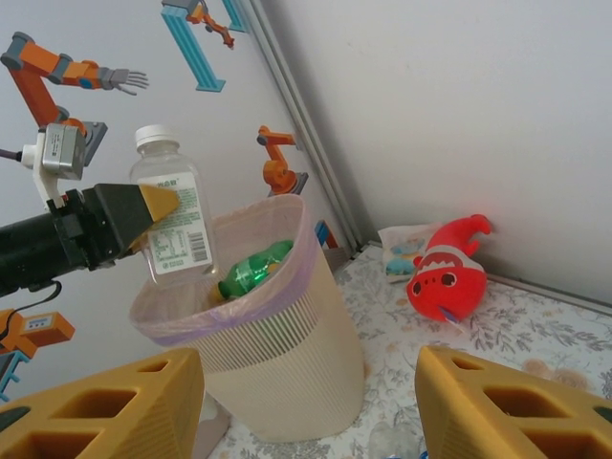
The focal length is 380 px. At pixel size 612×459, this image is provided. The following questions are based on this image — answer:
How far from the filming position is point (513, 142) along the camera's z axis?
0.548 metres

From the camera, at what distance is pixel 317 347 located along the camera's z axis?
472 mm

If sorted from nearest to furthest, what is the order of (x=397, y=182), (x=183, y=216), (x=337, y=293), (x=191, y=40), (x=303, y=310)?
(x=183, y=216), (x=303, y=310), (x=337, y=293), (x=191, y=40), (x=397, y=182)

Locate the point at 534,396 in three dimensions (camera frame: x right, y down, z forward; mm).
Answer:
(42, 31, 70)

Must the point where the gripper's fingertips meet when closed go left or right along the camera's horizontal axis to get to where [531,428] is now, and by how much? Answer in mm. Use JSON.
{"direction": "right", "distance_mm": 34}

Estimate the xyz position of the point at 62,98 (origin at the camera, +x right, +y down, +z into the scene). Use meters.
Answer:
(-0.382, -0.203, 0.583)

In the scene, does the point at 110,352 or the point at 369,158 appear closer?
the point at 110,352

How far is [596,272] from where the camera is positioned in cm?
56.7

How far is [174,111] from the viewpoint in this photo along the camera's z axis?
681 millimetres

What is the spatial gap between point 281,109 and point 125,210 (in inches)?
21.38

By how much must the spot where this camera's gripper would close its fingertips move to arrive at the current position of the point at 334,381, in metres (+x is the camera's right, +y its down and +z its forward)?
(0.036, 0.171, 0.413)

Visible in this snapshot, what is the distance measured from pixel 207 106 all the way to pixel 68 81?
0.742ft

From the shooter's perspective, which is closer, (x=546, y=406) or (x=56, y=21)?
(x=546, y=406)

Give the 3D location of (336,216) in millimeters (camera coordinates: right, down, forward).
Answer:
(72, -30, 935)

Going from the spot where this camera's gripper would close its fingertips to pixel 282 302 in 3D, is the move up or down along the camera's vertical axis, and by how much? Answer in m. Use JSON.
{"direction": "down", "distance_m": 0.048}

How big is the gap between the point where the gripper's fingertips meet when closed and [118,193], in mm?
289

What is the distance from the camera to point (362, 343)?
0.676m

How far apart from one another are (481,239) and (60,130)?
673mm

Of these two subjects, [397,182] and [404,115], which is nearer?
[404,115]

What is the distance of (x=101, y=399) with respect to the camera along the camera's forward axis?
7.2cm

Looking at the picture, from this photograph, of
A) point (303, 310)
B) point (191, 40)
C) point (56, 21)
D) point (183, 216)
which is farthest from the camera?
point (191, 40)

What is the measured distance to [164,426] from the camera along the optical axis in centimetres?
7.2

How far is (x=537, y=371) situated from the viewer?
0.508 metres

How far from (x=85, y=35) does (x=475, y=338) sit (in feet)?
2.542

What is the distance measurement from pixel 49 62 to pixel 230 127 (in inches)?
12.00

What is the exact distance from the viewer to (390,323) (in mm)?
687

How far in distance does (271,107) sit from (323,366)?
53.4 cm
